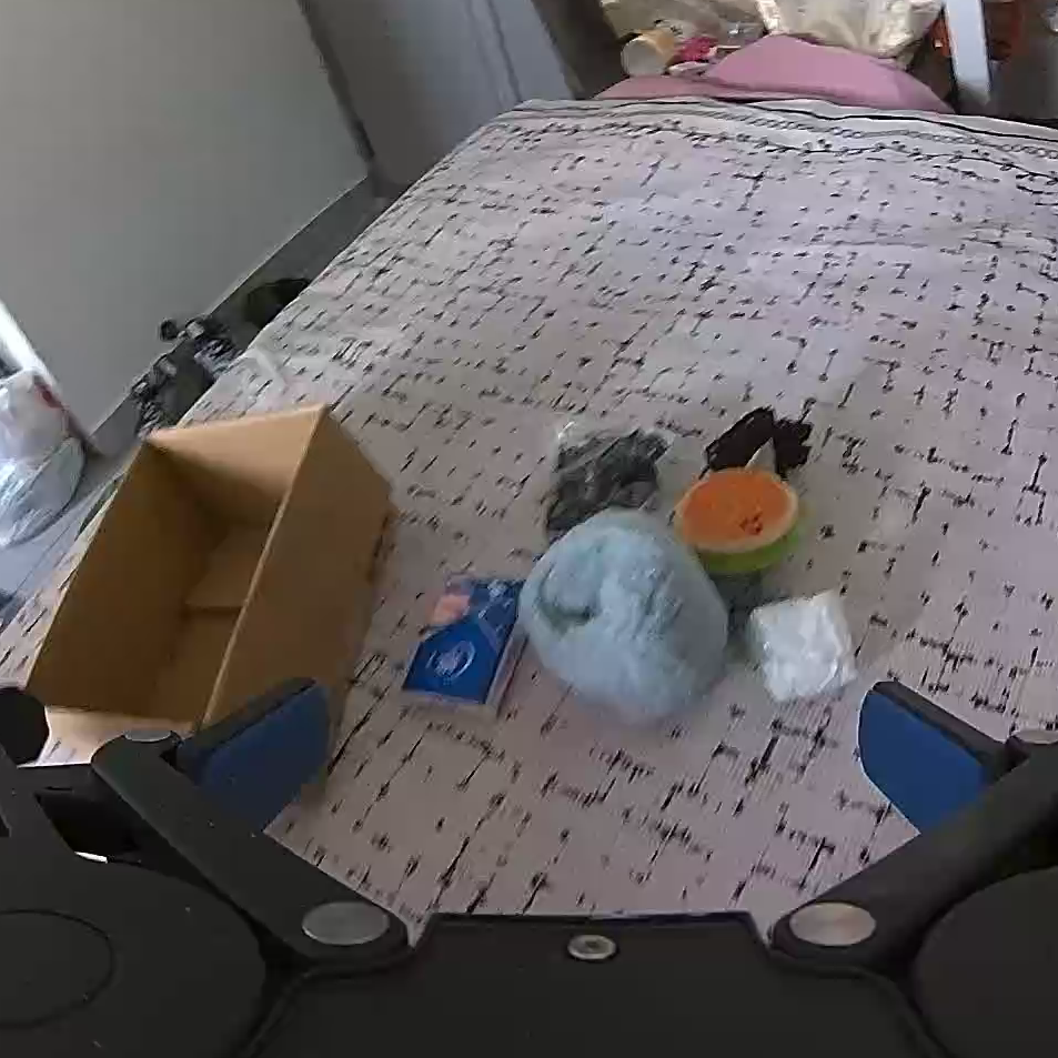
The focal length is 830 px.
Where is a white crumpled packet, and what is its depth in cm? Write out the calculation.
Location: (802, 643)
Endpoints: (791, 599), (812, 700)
Size in the image = √((812 − 791)² + (700 − 599)²) = 103 px
Physical size ≈ 4.6 cm
Depth = focal length × physical size ÷ size in the image = 830 × 4.6 ÷ 103 = 37.1 cm
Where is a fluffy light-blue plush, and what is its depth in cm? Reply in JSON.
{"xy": [624, 621], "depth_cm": 32.6}
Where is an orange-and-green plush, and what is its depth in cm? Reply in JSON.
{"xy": [735, 521], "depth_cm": 37.8}
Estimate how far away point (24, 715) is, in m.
0.146
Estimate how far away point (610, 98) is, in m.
0.881
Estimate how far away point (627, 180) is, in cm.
71.3
